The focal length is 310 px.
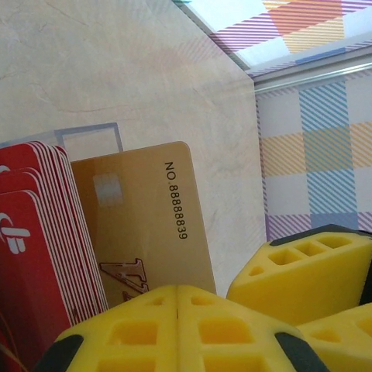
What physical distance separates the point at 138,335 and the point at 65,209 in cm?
3.5

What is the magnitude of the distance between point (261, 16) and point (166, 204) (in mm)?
433

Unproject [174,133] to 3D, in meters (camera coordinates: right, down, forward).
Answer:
(-0.012, -0.057, 0.327)

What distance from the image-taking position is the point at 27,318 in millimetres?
77

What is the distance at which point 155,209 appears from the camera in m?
0.096

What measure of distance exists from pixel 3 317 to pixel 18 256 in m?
0.021

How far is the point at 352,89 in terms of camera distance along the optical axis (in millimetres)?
620

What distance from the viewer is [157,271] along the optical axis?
9.9cm

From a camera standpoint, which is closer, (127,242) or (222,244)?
(127,242)

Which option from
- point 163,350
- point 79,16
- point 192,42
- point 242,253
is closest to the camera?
point 163,350

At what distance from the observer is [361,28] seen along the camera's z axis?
1.655ft

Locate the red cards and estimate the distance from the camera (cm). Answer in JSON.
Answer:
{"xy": [1, 241], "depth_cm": 7.4}

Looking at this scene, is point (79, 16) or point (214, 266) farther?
point (214, 266)

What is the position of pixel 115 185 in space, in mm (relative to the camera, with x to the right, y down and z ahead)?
(-23, 0, 99)

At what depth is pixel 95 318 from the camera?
69mm

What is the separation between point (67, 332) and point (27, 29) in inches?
7.28

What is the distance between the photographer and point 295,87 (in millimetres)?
671

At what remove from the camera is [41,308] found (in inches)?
2.93

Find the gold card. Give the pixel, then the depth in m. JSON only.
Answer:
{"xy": [141, 224], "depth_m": 0.099}
